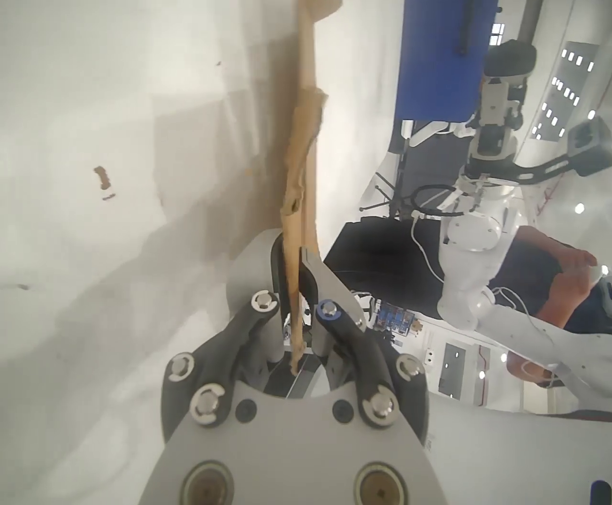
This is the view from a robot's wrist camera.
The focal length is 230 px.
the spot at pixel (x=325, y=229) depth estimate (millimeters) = 290
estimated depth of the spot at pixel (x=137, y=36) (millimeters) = 76
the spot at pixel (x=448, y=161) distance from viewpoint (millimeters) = 3041
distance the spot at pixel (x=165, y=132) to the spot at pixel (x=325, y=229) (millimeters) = 218
